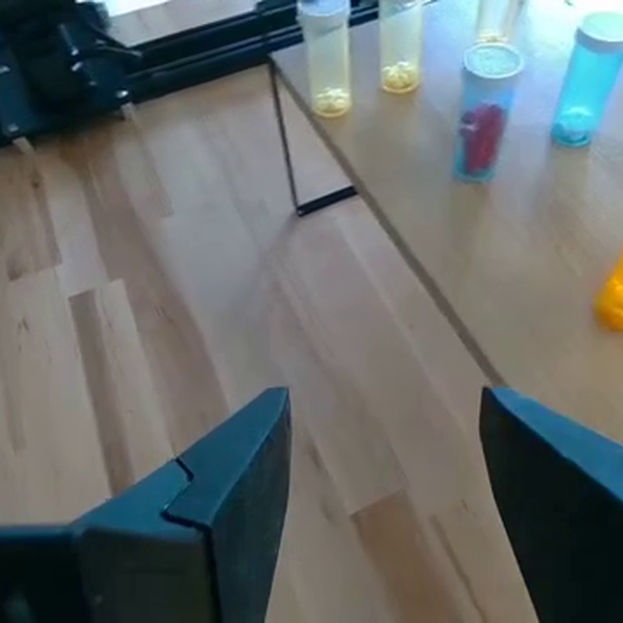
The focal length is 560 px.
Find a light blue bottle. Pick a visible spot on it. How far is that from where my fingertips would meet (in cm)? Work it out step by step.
Where the fingertips would meet: at (395, 409), depth ~ 10.9 cm
Light blue bottle: at (604, 33), depth ~ 25.1 cm
Forward = object depth - fingertip depth = 25.1 - 10.9 = 14.2 cm
Right of the fingertips ~ 10.9 cm
Down from the fingertips ~ -14.5 cm
Distance = sqrt(forward**2 + right**2 + down**2) = sqrt(14.2**2 + 10.9**2 + (-14.5)**2) = 23.0 cm
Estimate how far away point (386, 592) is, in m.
0.316
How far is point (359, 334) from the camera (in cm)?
41.0
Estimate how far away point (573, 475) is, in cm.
7.1
